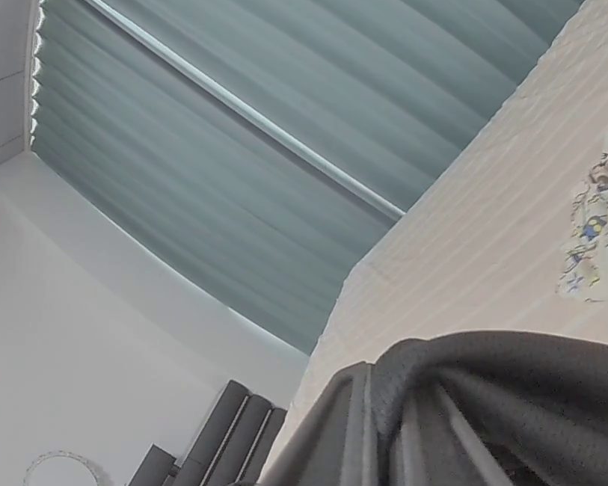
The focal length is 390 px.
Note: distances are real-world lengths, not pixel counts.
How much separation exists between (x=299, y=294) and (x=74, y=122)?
1.968 meters

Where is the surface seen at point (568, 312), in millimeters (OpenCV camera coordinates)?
(328, 101, 425)

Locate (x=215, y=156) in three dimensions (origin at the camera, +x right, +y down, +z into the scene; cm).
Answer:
(-50.8, -47.4, 216.7)

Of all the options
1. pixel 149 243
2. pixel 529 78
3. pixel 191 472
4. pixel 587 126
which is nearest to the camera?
pixel 587 126

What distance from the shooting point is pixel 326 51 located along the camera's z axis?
5.083ft

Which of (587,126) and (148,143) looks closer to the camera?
(587,126)

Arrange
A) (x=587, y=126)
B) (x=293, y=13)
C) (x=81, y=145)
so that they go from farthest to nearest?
(x=81, y=145) → (x=293, y=13) → (x=587, y=126)

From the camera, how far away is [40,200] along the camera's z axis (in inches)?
109.49

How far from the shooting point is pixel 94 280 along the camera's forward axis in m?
2.709

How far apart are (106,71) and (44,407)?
213.6cm

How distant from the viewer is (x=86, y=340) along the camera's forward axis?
260.1 cm

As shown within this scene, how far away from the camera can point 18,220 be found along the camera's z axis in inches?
106.32

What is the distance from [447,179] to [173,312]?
223.5 centimetres

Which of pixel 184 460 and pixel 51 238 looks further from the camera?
pixel 51 238

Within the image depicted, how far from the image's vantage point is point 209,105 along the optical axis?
1959mm

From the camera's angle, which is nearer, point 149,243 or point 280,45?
point 280,45

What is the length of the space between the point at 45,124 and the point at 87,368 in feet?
5.818

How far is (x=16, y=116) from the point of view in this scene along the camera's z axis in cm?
254.9

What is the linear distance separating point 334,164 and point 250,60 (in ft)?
2.141

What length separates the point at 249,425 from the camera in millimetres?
2577

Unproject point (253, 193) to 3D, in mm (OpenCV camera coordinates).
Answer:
(-289, -277, 2226)

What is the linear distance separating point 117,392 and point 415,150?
2426mm

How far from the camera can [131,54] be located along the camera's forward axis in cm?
195.2
